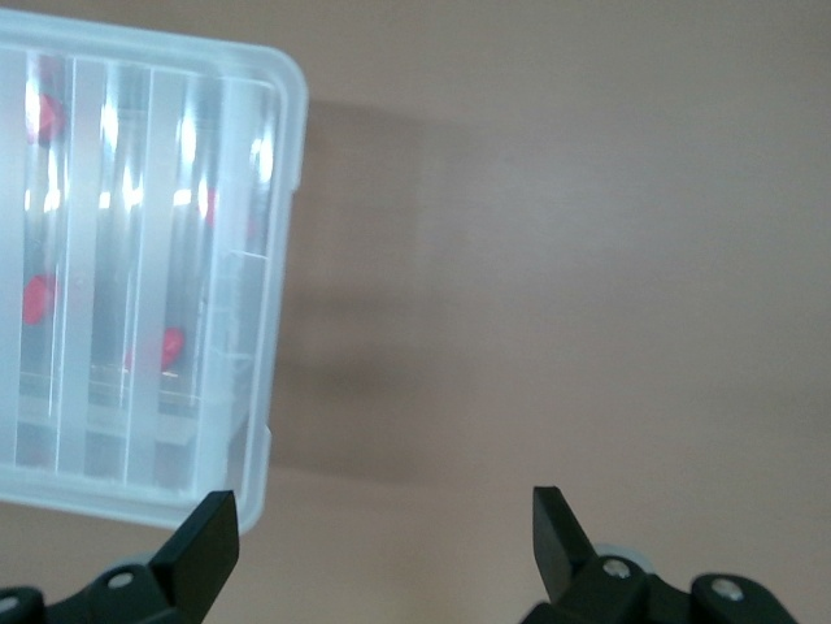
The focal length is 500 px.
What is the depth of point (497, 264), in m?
0.558
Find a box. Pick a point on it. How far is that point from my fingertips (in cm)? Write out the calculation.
Where the fingertips would meet: pixel (385, 497), depth ≈ 16.4 cm
Box: pixel (151, 146), depth ≈ 38.3 cm
Ahead = object depth − fingertip depth = 38.3 − 16.4 = 21.9 cm
Right of the fingertips ≈ -19.5 cm
Down from the fingertips ≈ -18.9 cm
Total distance = √(ahead² + right² + down²) = √(21.9² + (-19.5)² + (-18.9)²) = 34.9 cm
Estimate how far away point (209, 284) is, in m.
0.410
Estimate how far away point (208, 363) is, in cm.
42.1
